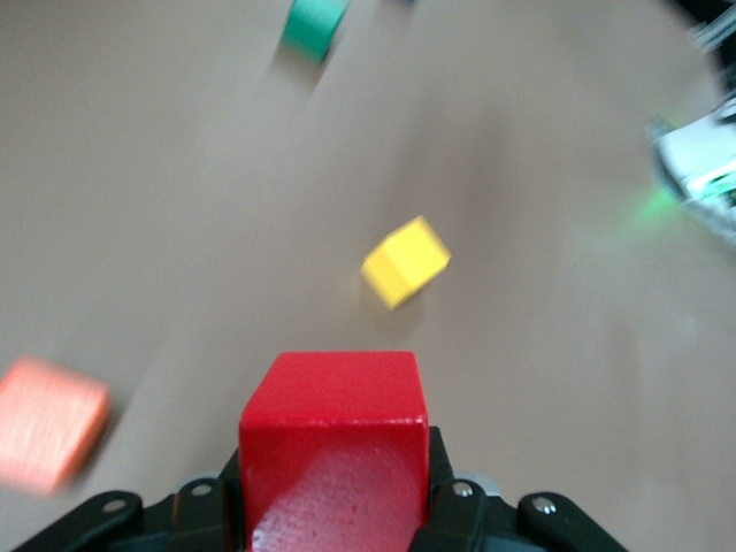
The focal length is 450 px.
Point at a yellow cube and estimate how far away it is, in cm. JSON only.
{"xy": [405, 261], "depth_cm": 40.2}
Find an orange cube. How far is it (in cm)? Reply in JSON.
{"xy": [47, 421], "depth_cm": 23.8}
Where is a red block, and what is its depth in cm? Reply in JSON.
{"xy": [332, 426], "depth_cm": 10.6}
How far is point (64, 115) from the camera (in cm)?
36.1
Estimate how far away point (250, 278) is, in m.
0.376
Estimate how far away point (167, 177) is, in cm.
37.9
